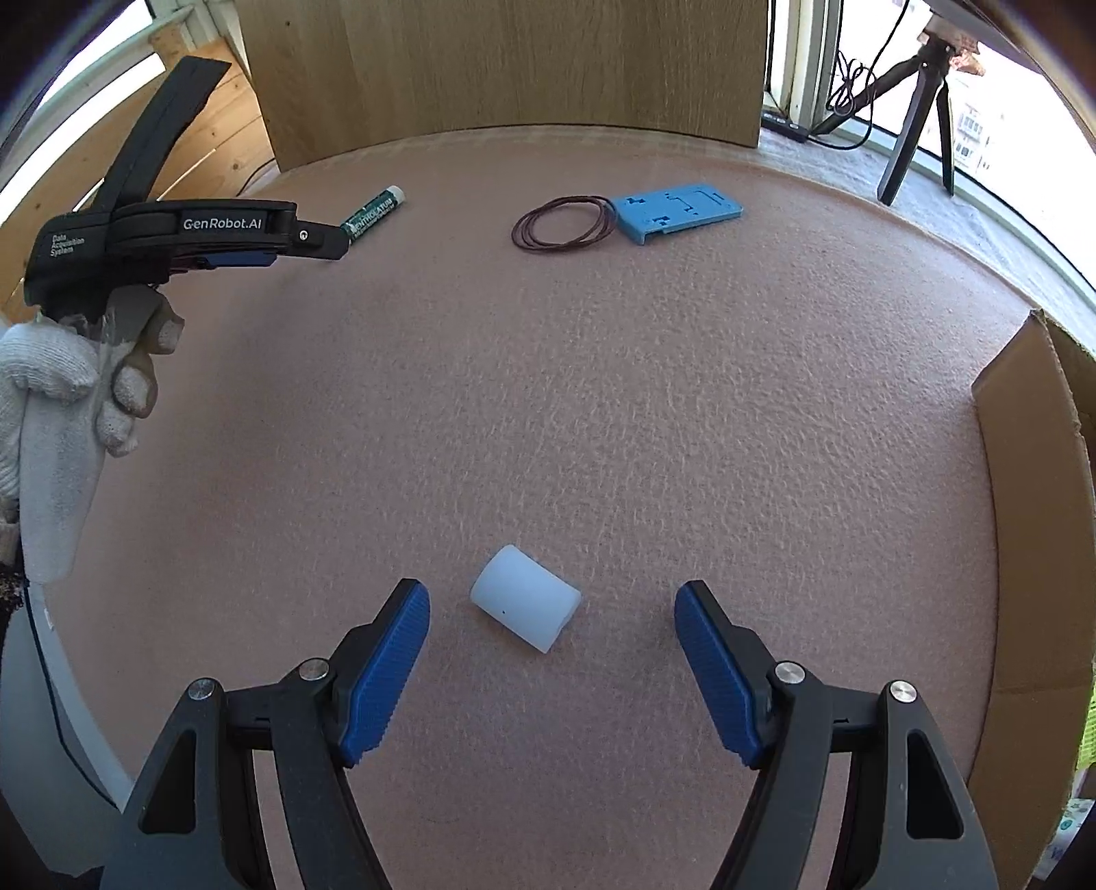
[request] How much length does the small white cylinder have?
[reply] 2.9 cm
[request] please estimate depth for the small white cylinder
[reply] 12.0 cm
